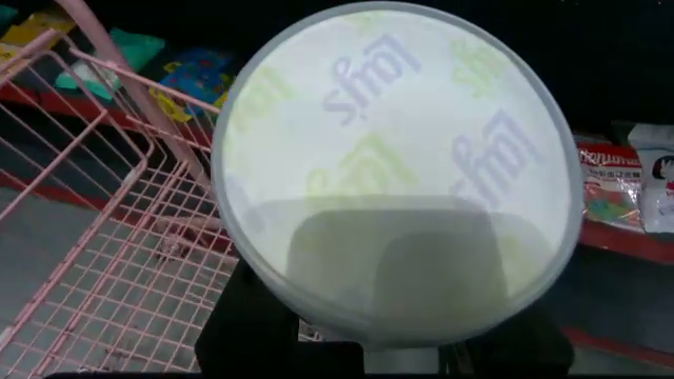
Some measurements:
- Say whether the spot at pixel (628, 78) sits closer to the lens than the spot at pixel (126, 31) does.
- Yes
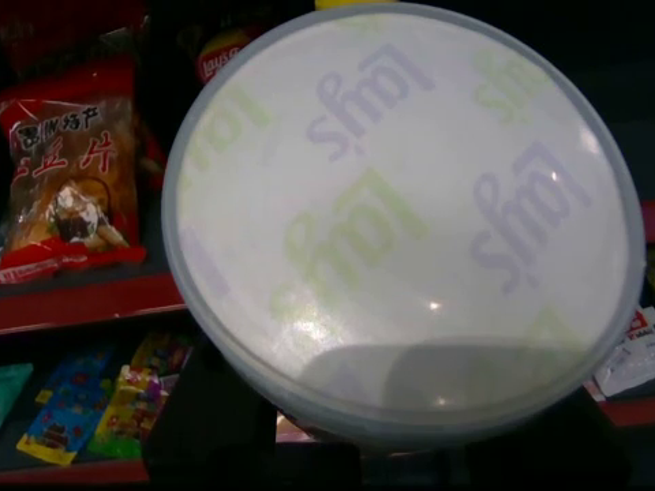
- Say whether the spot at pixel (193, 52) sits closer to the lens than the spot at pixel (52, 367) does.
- Yes
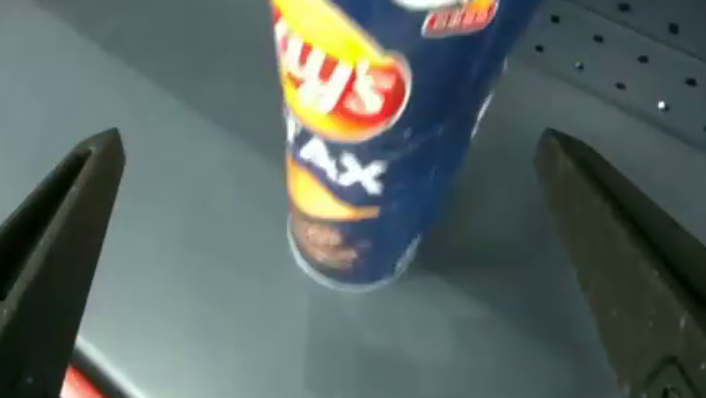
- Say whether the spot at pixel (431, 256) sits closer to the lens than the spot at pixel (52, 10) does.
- Yes
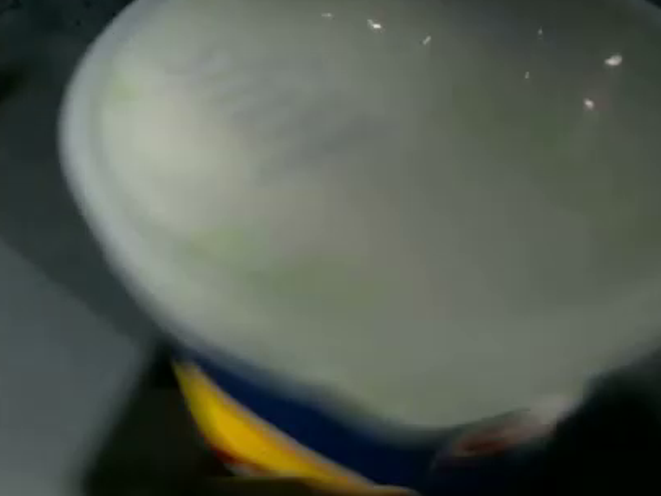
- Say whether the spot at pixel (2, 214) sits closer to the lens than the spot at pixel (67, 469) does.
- No
